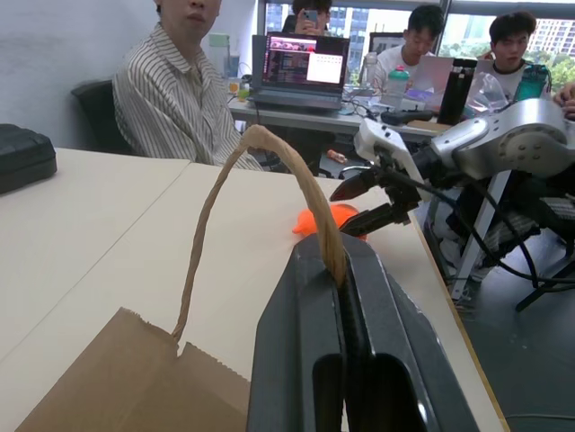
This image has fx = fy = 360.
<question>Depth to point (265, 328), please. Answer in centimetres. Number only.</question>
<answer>6.5</answer>
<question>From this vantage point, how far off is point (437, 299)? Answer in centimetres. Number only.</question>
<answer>40.5</answer>
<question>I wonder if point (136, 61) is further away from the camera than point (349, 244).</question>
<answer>Yes</answer>
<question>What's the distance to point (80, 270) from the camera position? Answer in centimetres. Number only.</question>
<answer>43.4</answer>
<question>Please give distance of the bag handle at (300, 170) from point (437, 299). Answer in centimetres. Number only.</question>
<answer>38.3</answer>
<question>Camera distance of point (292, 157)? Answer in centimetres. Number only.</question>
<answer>7.9</answer>
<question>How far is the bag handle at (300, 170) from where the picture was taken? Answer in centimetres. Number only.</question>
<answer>7.7</answer>
